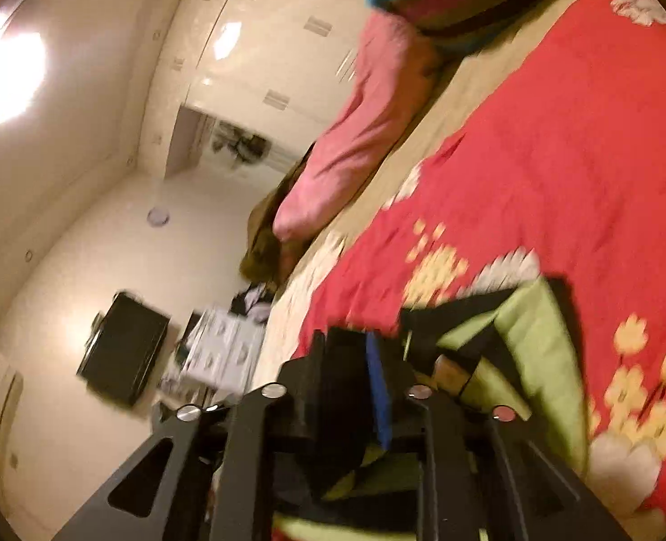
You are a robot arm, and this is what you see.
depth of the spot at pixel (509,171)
8.9in

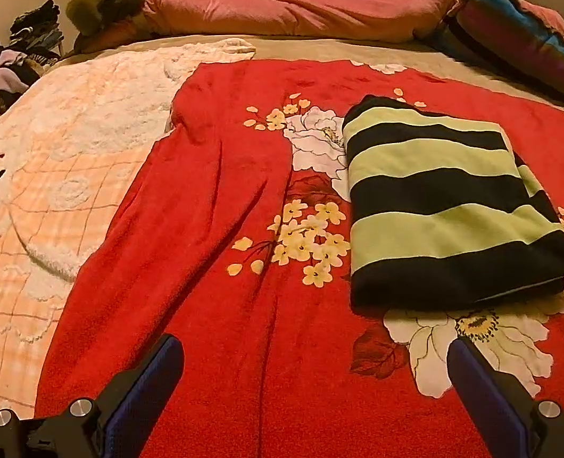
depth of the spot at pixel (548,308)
8.5in

